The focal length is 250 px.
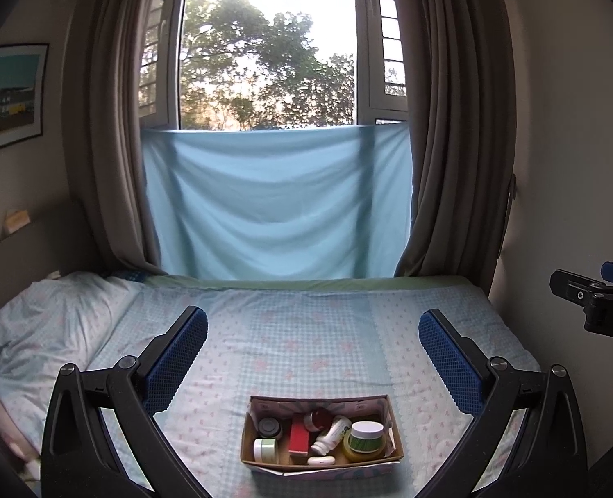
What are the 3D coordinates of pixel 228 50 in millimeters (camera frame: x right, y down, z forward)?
(-370, -905, 851)

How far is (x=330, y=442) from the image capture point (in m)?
0.431

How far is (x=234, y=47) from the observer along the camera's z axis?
33.33 inches

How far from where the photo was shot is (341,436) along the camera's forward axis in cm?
44.9

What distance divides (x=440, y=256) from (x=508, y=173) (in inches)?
19.20

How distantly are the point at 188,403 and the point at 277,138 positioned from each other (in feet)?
3.371

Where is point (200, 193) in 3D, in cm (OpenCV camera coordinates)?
(-51.0, -26.0, 111.2)

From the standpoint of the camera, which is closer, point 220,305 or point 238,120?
point 220,305

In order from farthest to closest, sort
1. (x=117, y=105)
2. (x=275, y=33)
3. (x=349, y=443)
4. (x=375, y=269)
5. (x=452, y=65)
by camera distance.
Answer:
(x=375, y=269) → (x=275, y=33) → (x=117, y=105) → (x=452, y=65) → (x=349, y=443)

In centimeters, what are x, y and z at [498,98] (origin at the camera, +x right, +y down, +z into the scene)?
(78.2, -60.7, 66.4)

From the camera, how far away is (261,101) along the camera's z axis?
0.970 m

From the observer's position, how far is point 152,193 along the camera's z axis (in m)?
1.101

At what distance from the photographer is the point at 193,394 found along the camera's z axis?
1.849 ft

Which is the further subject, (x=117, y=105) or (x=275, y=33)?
(x=275, y=33)

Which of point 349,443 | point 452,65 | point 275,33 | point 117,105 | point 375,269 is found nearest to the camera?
point 349,443

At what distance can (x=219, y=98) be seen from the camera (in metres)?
0.960

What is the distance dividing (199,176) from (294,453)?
1125 millimetres

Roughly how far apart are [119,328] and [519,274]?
64.77 inches

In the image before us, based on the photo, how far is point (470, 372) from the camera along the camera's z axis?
66mm

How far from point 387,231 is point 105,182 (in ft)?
4.382

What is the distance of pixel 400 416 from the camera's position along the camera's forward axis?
19.81 inches

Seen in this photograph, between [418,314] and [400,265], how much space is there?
315 mm
